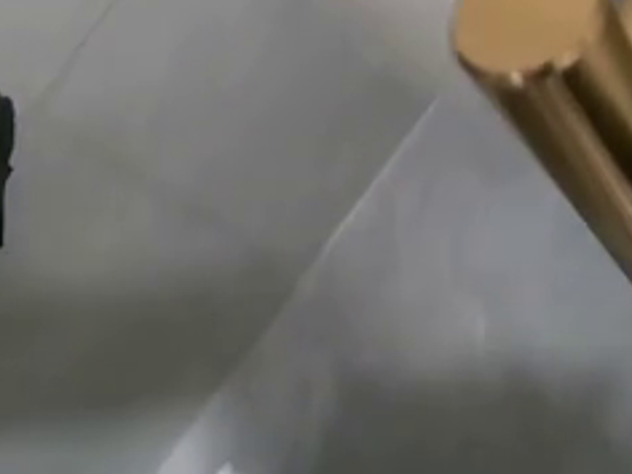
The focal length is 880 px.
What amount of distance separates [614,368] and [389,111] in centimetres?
29.7

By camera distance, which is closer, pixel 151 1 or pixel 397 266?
pixel 151 1

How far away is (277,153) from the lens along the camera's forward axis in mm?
767

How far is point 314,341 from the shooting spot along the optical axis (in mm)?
900

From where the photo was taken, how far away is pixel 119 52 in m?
0.624

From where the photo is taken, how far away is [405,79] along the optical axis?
80.9cm

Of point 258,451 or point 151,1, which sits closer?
point 151,1

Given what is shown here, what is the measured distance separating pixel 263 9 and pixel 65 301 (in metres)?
0.293

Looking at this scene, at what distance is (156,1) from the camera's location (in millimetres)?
617

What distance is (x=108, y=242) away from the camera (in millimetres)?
718

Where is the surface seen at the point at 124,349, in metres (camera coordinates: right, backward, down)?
(-0.175, -0.811, 0.101)

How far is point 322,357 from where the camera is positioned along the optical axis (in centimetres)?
89.0

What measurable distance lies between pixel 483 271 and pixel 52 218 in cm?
39.0

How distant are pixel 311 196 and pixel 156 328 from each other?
18.8 cm

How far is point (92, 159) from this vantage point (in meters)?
0.663

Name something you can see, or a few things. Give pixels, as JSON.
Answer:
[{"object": "handle", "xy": [606, 124]}]

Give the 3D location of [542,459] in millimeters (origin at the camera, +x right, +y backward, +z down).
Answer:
(186, -751, 181)
